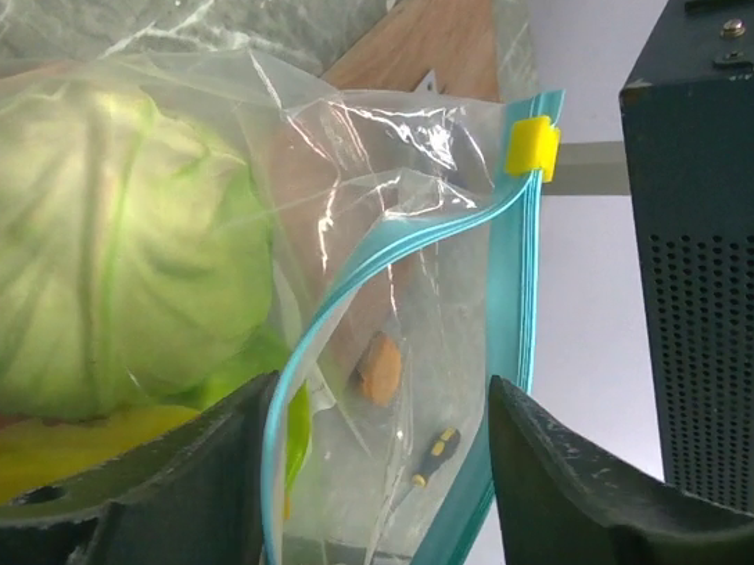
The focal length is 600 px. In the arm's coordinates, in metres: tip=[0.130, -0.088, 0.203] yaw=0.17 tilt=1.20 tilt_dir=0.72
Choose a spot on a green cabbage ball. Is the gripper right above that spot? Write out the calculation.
Green cabbage ball: at (82, 270)
Going straight down, the gripper lands at: (86, 312)
Offset right in the image ≈ 0.003 m
Offset up in the image ≈ 0.014 m
Image right, in the arm's axes = (cos(yaw), sin(yaw)) = (cos(0.17), sin(0.17)) = (0.986, 0.169)
Image up, in the arm's axes = (-sin(yaw), cos(yaw)) = (-0.169, 0.986)
Move = offset right × image right + offset up × image up = 0.003 × (0.986, 0.169) + 0.014 × (-0.169, 0.986) = (0.001, 0.014) m
Goal = tip + move = (0.130, -0.088) + (0.001, 0.014) = (0.131, -0.074) m
Distance to move = √(0.001² + 0.014²) = 0.014 m
Lined up (within 0.02 m)? 0.014 < 0.02, so yes
